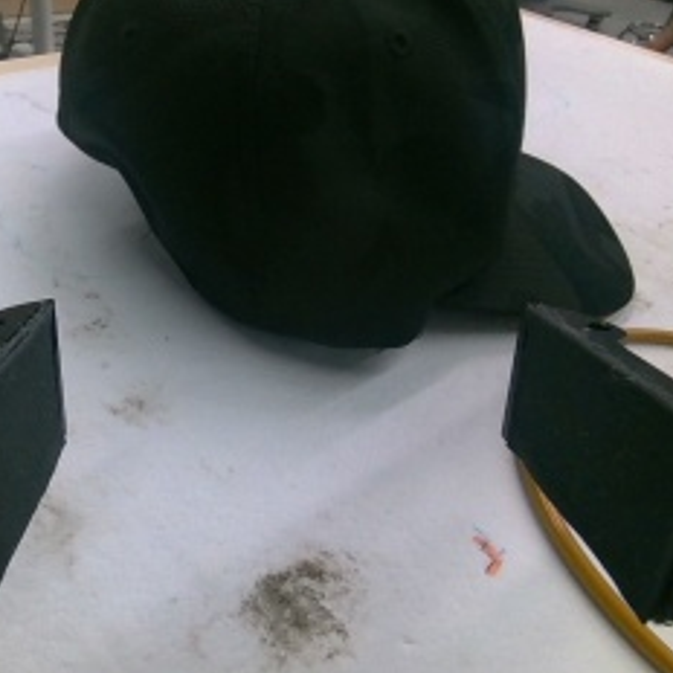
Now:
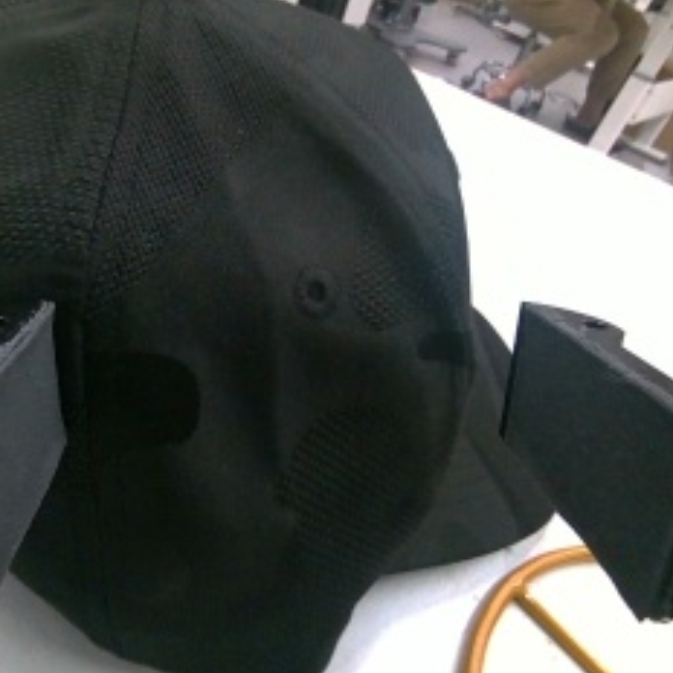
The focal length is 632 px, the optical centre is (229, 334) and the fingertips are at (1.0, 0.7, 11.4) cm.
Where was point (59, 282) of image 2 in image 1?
[242, 34]
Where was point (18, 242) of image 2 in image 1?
[218, 16]
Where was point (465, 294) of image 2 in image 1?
[510, 56]
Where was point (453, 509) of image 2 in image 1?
[523, 277]
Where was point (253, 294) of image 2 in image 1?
[358, 38]
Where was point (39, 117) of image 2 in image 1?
out of view
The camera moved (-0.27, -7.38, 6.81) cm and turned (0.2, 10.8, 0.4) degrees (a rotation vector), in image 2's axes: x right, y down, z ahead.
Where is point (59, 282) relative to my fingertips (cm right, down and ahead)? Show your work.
In image 1: (242, 34)
Lens distortion: small
Without the rotation = (242, 34) rotated by (-0.2, -10.8, -0.4) degrees = (120, 33)
Parallax in y = 33 - 282 = -249 px
Pixels from centre = 33 - 334 = -301 px
Depth = (focal length * move down - pixels from centre * move ahead) / parallax = (632 * (-7.38) - (-301) * 6.81) / (-249) = (-4664.16 - (-2049.81)) / (-249) = -2614.35 / (-249) = 10.5 cm
Right of the camera = (x - centre x) * depth / focal length = (59 - 229) * 10.5 / 632 = -2.8 cm
Down from the camera = (y - centre y) * depth / focal length = (282 - 334) * 10.5 / 632 = -0.9 cm
Offset = (right, down, depth) - fingertips = (-2.8, -0.9, 10.5) - (1.0, 0.7, 11.4) = (-3.8, -1.6, -0.9) cm
Between the fingers? maybe
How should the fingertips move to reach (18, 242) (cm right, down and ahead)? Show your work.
In image 1: (218, 16)
Lens distortion: small
Without the rotation = (218, 16) rotated by (-0.2, -10.8, -0.4) degrees = (95, 12)
Parallax in y = 12 - 242 = -230 px
Pixels from centre = 12 - 334 = -322 px
Depth = (focal length * move down - pixels from centre * move ahead) / parallax = (632 * (-7.38) - (-322) * 6.81) / (-230) = (-4664.16 - (-2192.82)) / (-230) = -2471.34 / (-230) = 10.7 cm
Right of the camera = (x - centre x) * depth / focal length = (18 - 229) * 10.7 / 632 = -3.6 cm
Down from the camera = (y - centre y) * depth / focal length = (242 - 334) * 10.7 / 632 = -1.6 cm
Offset = (right, down, depth) - fingertips = (-3.6, -1.6, 10.7) - (1.0, 0.7, 11.4) = (-4.6, -2.3, -0.7) cm
Between the fingers? no
